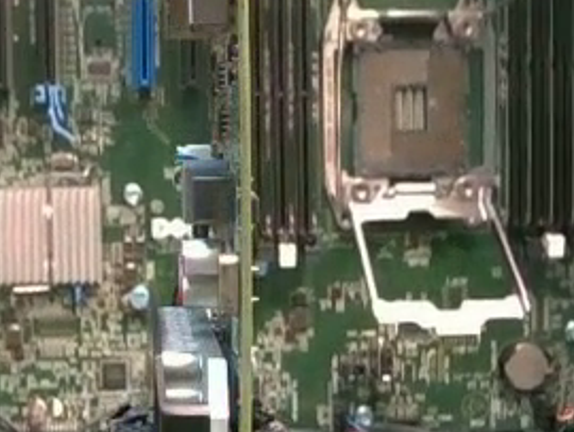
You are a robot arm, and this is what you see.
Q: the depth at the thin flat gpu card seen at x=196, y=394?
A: About 124 millimeters
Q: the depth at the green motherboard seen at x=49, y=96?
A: About 336 millimeters
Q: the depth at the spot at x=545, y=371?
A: About 392 millimeters
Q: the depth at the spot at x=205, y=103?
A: About 362 millimeters
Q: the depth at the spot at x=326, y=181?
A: About 371 millimeters
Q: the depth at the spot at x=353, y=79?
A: About 370 millimeters
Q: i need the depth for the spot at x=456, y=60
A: About 378 millimeters
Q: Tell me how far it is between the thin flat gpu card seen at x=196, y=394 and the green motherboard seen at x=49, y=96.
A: About 240 millimeters
